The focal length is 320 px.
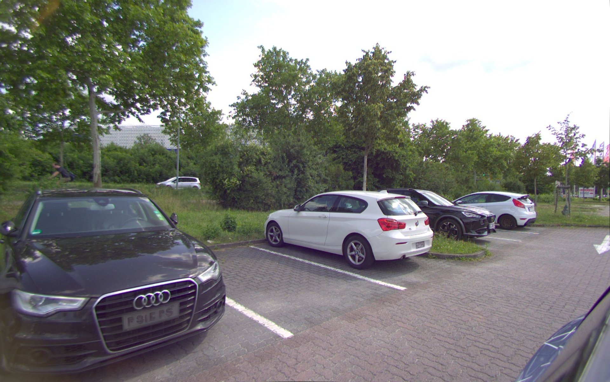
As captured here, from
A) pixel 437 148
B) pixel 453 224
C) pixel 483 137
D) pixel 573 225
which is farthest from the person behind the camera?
pixel 483 137

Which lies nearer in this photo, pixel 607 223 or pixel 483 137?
pixel 607 223

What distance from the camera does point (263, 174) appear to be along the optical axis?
47.2 ft

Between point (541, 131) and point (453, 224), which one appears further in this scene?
point (541, 131)

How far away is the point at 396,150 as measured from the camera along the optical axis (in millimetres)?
19840

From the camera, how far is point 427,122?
4941cm

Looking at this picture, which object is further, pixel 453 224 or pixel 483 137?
pixel 483 137

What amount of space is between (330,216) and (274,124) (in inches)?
821

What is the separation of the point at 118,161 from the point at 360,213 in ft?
161

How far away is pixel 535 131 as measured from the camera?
83.3 ft

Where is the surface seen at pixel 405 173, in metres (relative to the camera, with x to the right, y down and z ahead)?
(6.86, -0.84, 20.71)

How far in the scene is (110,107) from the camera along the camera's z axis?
66.7ft

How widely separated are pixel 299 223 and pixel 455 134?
4636 centimetres

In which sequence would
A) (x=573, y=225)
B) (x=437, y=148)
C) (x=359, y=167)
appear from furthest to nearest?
1. (x=437, y=148)
2. (x=359, y=167)
3. (x=573, y=225)

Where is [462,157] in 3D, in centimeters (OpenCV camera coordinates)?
(2427, -436, 4741)

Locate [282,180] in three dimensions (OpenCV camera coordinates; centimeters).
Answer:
(-89, -34, 1558)

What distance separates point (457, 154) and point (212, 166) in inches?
1692

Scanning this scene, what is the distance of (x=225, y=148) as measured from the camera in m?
14.8

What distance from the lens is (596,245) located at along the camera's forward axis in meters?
8.95

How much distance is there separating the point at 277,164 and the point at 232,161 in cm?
246

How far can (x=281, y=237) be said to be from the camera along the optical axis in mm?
7874

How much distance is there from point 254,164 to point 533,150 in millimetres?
22891

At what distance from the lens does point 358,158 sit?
810 inches
